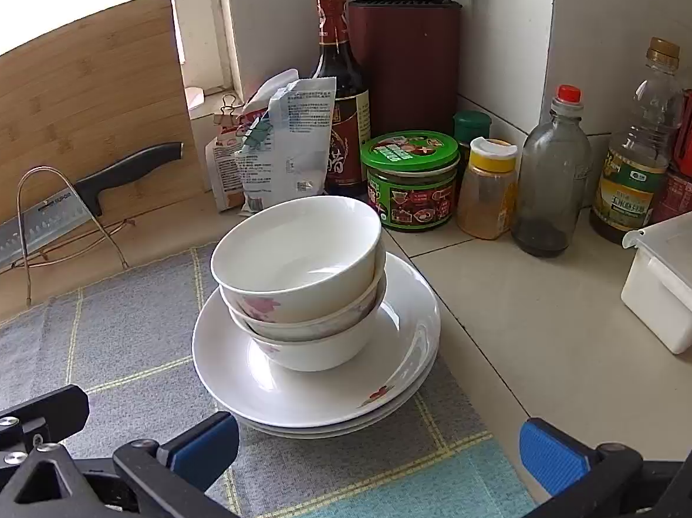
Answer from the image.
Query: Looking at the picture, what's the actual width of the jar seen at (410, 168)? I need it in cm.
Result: Probably around 8.9 centimeters.
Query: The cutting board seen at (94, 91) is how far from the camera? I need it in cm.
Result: About 35.1 centimeters.
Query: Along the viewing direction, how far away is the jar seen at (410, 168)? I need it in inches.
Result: That's 15.8 inches.
